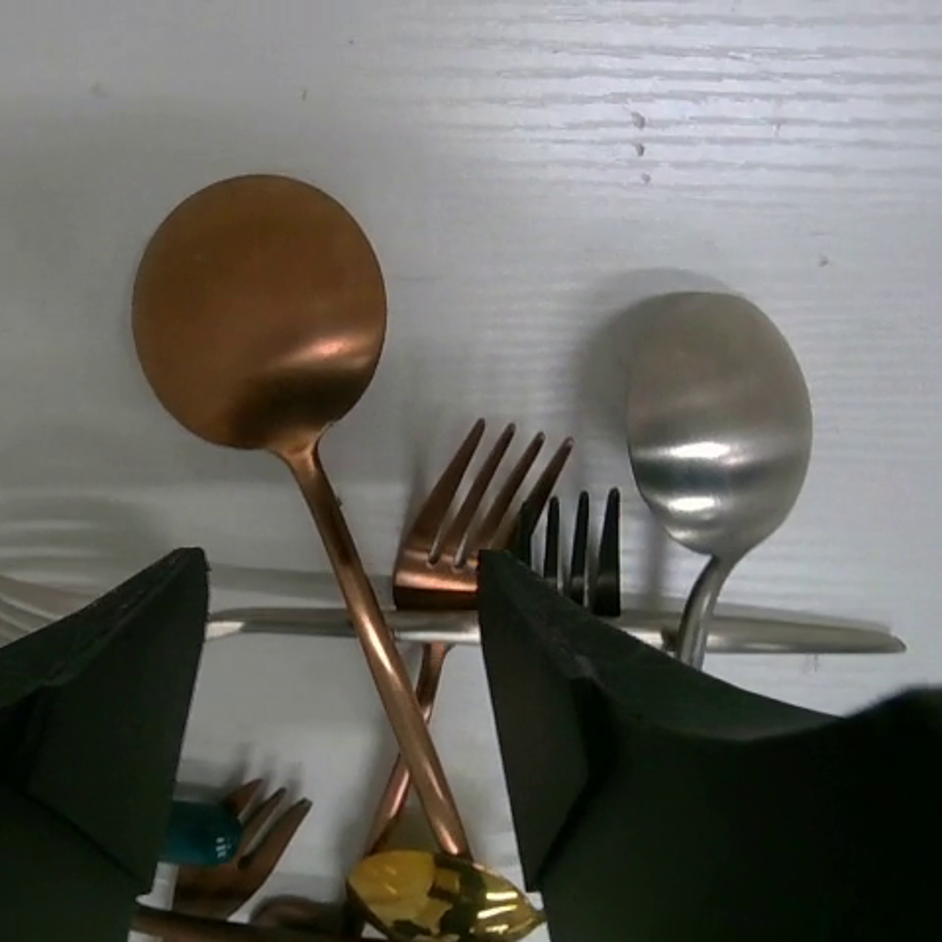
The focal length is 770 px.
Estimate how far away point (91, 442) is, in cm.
16.5
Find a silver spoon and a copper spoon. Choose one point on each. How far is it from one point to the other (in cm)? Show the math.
Silver spoon: pixel (721, 426), depth ≈ 15.1 cm
Copper spoon: pixel (258, 283), depth ≈ 13.7 cm
Offset across the image ≈ 9.3 cm
Depth offset = 15.1 - 13.7 = 1.4 cm
Total distance = √(offset across the image² + depth offset²) = √(9.3² + 1.4²) = 9.4 cm
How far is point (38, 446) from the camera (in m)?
0.17
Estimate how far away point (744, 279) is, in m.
0.15
